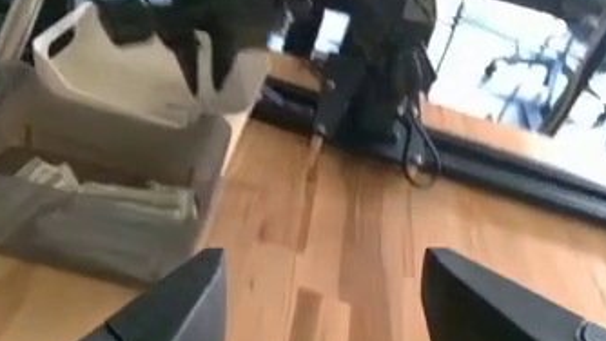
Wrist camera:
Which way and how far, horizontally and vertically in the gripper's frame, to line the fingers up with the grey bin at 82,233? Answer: Left by 14.3 cm and down by 12.3 cm.
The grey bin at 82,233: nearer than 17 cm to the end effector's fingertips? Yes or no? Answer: No.
